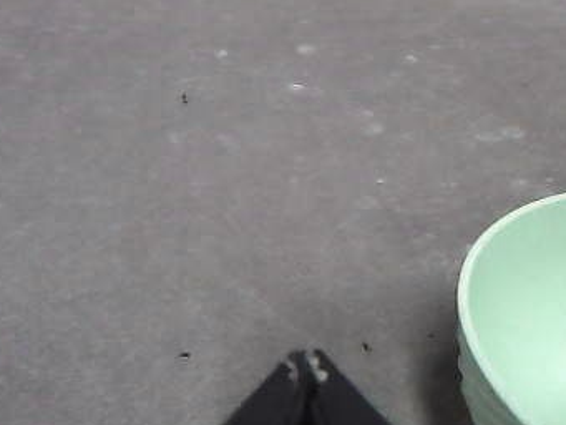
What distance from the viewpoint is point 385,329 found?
317 mm

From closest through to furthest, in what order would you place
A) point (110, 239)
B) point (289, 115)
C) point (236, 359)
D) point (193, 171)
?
point (236, 359)
point (110, 239)
point (193, 171)
point (289, 115)

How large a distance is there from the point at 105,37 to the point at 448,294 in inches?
15.72

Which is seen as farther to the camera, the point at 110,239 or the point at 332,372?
the point at 110,239

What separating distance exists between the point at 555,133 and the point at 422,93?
97 millimetres

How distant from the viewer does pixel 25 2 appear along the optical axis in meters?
0.697

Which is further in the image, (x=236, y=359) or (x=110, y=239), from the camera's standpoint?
(x=110, y=239)

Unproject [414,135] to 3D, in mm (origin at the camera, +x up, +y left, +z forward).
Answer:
(48, -82, 469)

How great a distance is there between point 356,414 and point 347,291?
235mm

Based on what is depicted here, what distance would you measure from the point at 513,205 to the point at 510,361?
6.36 inches

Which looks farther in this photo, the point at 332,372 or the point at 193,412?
the point at 193,412

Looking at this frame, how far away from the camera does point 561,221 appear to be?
0.261 m

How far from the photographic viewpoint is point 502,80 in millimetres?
542

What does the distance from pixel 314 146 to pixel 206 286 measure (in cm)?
14.6

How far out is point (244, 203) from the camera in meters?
0.402

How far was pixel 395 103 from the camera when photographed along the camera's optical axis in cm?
51.0

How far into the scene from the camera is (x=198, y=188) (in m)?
0.416

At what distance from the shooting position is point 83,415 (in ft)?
0.912

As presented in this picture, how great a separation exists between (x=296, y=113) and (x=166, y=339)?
0.743 ft

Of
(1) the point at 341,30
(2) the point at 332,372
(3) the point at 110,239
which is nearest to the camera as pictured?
(2) the point at 332,372

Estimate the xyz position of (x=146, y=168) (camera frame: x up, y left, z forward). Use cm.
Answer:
(2.5, 7.8, 43.4)

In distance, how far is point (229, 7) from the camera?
2.251 feet

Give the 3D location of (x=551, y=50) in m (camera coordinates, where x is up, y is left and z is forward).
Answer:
(0.127, -0.211, 0.590)
